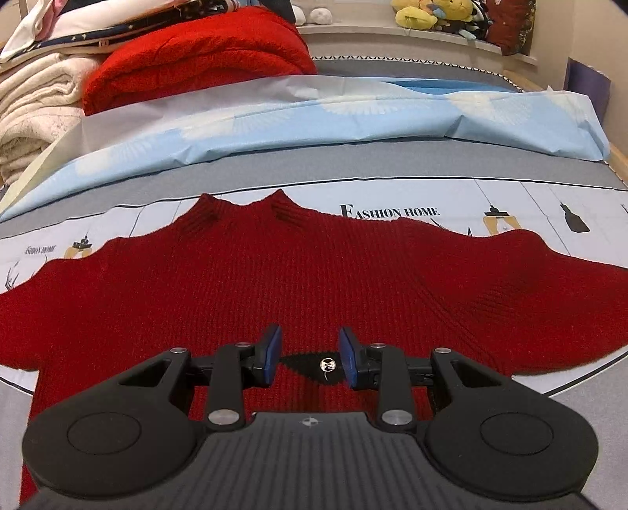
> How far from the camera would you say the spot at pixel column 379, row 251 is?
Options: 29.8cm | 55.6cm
29.8cm
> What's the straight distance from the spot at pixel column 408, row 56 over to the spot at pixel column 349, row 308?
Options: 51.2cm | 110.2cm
110.2cm
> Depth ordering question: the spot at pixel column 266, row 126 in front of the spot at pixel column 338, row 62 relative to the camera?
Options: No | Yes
Yes
